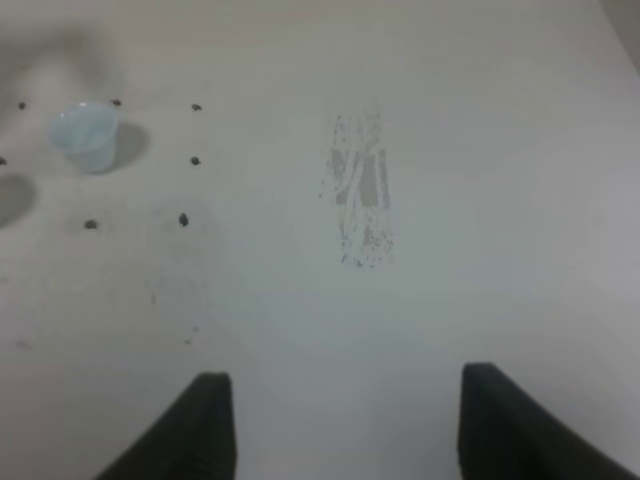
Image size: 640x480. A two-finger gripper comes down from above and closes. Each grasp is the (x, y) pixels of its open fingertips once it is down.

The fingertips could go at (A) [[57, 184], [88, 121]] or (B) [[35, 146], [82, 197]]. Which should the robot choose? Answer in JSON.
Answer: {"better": "A", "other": "slips"}

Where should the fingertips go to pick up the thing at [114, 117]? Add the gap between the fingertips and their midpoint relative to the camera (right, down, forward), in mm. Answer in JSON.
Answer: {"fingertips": [[44, 167], [139, 135]], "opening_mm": 80, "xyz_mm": [-187, -77, 505]}

